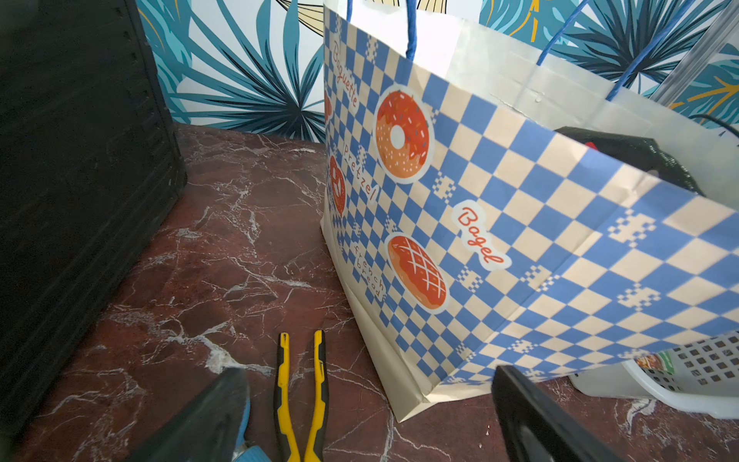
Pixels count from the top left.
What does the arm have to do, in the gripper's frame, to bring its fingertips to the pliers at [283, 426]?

left by 7.7 centimeters, down by 16.3 centimeters, forward by 7.0 centimeters

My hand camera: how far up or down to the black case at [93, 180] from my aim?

up by 2.0 centimeters

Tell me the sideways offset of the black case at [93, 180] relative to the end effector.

left by 25.0 centimeters

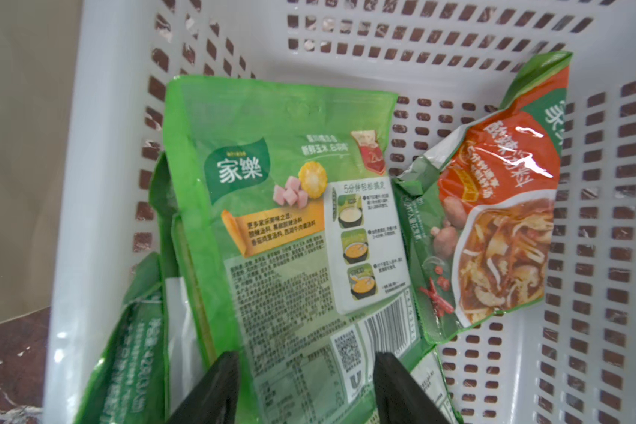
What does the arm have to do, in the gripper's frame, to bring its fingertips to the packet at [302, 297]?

left by 0.2 centimeters, up by 1.6 centimeters, forward by 1.6 centimeters

